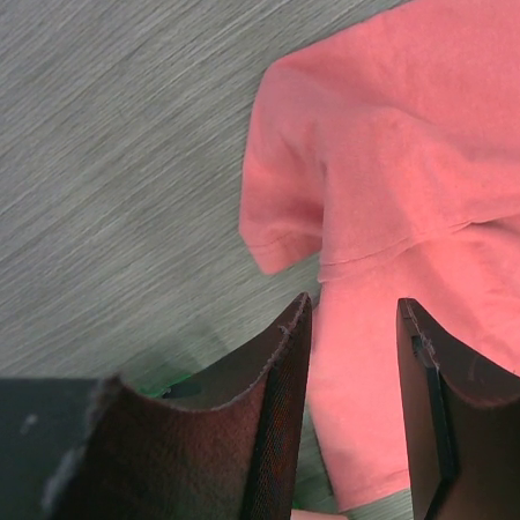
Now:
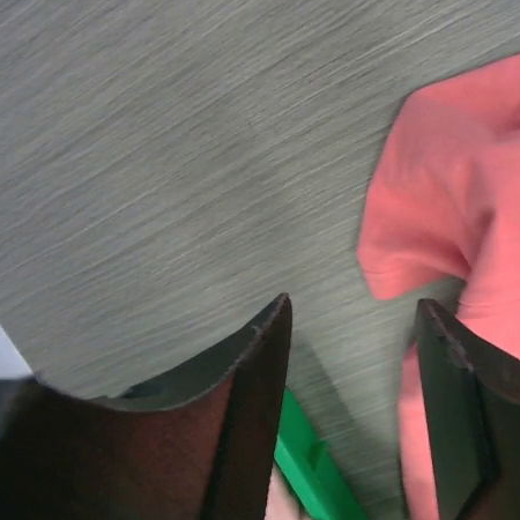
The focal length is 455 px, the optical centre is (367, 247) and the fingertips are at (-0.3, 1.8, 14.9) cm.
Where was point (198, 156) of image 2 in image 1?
[73, 150]
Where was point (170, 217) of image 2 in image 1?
[55, 214]
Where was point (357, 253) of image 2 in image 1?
[241, 230]
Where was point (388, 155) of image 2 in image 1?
[256, 129]
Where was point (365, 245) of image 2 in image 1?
[246, 221]
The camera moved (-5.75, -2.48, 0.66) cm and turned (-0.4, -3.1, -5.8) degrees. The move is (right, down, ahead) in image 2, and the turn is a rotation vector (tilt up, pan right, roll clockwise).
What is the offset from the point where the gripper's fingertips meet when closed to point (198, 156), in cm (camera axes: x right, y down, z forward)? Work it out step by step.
In image 1: (73, 150)
Lens distortion: small
With the camera's turn undone = (73, 150) rotated by (0.4, 3.1, 5.8) degrees = (117, 123)
Shift in x = 117 − 198 = -81 px
Pixels from centre = 117 − 367 = -250 px
Depth = (focal length × move right − pixels from centre × move ahead) / shift = (455 × (-5.75) − (-250) × 0.66) / (-81) = (-2616.25 − (-165)) / (-81) = -2451.25 / (-81) = 30.3 cm
Right of the camera = (x − centre x) × depth / focal length = (198 − 367) × 30.3 / 455 = -11.3 cm
Down from the camera = (y − centre y) × depth / focal length = (156 − 247) × 30.3 / 455 = -6.1 cm
Offset = (right, down, depth) − fingertips = (-11.3, -6.1, 30.3) − (-0.3, 1.8, 14.9) = (-11.0, -7.9, 15.4) cm
Would the fingertips close on that exact spot? no
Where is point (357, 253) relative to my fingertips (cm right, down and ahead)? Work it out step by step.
In image 1: (241, 230)
Lens distortion: small
With the camera's turn undone = (241, 230) rotated by (0.4, 3.1, 5.8) degrees = (270, 216)
Shift in x = 270 − 357 = -87 px
Pixels from centre = 270 − 367 = -97 px
Depth = (focal length × move right − pixels from centre × move ahead) / shift = (455 × (-5.75) − (-97) × 0.66) / (-87) = (-2616.25 − (-64.02)) / (-87) = -2552.23 / (-87) = 29.3 cm
Right of the camera = (x − centre x) × depth / focal length = (357 − 367) × 29.3 / 455 = -0.6 cm
Down from the camera = (y − centre y) × depth / focal length = (253 − 247) × 29.3 / 455 = 0.4 cm
Offset = (right, down, depth) − fingertips = (-0.6, 0.4, 29.3) − (-0.3, 1.8, 14.9) = (-0.3, -1.4, 14.4) cm
Would the fingertips close on that exact spot? no
